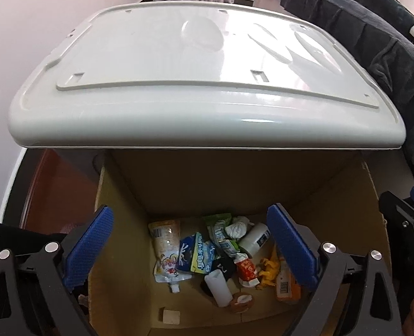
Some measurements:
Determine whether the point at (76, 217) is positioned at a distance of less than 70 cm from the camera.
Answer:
Yep.
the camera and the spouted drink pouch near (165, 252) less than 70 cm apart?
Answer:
Yep.
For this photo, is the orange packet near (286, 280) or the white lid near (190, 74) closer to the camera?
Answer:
white lid
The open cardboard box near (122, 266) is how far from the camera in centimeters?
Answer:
22.6
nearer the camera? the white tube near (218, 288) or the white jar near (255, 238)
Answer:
white tube
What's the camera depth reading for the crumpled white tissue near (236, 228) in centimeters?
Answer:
40.9
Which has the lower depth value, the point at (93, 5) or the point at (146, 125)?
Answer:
point at (146, 125)
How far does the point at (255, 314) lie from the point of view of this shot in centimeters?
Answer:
36.2
